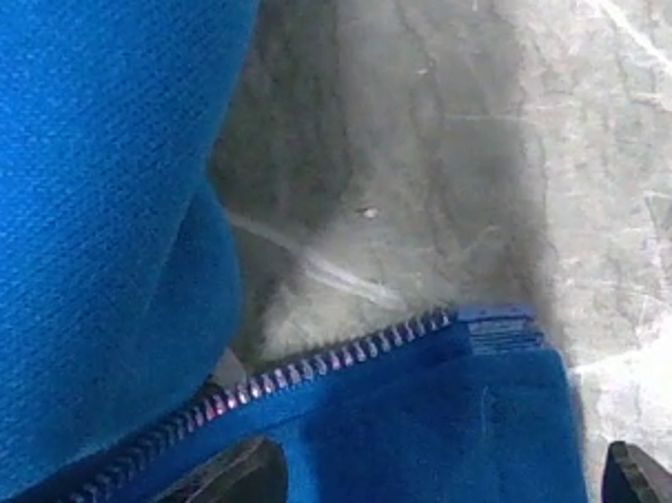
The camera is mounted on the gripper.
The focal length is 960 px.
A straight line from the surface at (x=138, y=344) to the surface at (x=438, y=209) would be 5.8cm long.
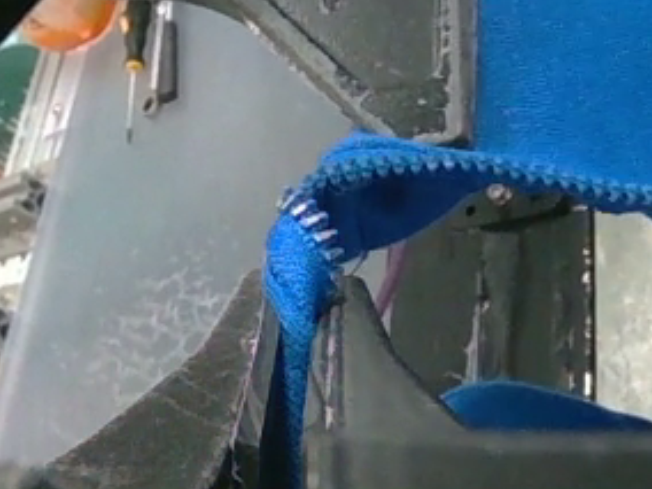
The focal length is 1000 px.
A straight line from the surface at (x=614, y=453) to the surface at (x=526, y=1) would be 14.3cm long.
